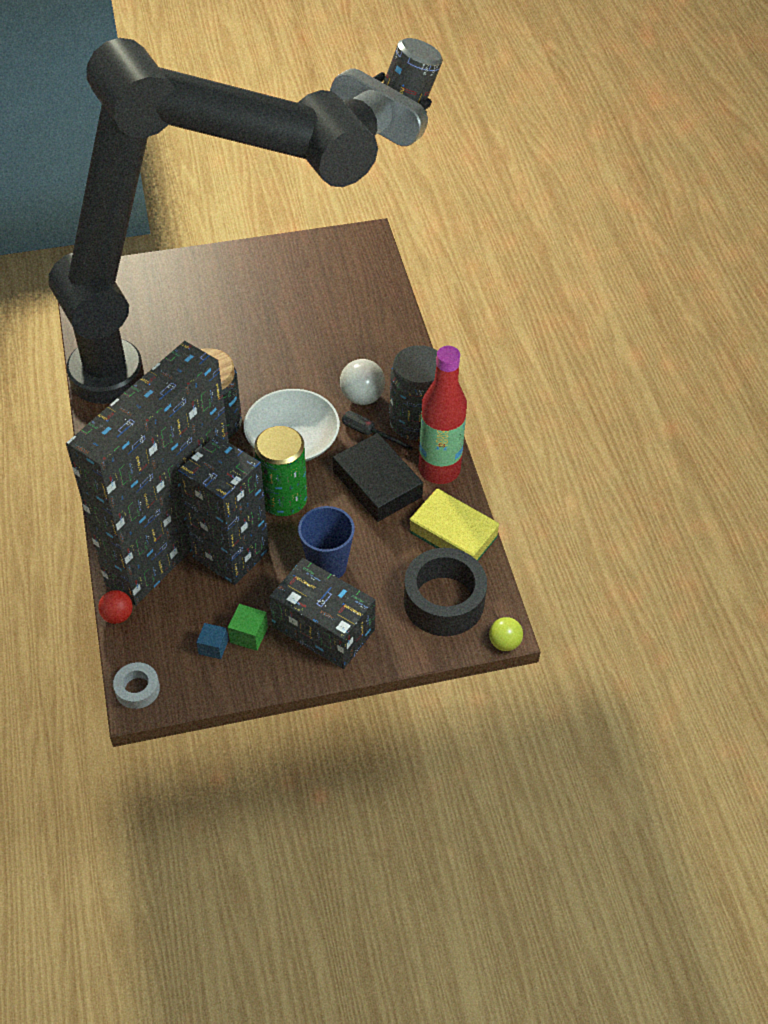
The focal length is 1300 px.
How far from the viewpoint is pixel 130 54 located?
61.72 inches

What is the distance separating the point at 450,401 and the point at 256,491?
0.283 metres

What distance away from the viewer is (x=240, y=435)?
1872 mm

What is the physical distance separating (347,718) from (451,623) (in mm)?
692

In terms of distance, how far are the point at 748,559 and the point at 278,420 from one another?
108.4cm

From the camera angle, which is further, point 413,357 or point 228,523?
point 413,357

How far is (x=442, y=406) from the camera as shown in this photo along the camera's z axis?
170.3cm

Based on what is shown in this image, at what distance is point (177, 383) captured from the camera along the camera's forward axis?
1536mm

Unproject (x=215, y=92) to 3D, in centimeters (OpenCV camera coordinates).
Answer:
(-20.6, -51.2, 158.4)

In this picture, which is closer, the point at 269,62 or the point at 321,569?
the point at 321,569

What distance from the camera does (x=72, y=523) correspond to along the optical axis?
2.533 meters

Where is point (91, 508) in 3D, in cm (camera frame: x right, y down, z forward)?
(-35.2, -0.4, 156.3)

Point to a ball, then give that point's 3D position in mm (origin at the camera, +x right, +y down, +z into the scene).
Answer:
(362, 381), at (-31, -187, 1859)

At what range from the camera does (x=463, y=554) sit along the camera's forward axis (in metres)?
1.694

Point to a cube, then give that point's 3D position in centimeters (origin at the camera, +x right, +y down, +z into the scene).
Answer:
[212,641], at (-21.5, 16.3, 163.0)

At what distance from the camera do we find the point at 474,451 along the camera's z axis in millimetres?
2658

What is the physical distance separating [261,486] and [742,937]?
3.616ft

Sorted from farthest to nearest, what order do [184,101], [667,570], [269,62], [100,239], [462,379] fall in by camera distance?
[269,62] > [462,379] > [667,570] > [100,239] > [184,101]

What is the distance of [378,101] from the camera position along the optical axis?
5.582 feet
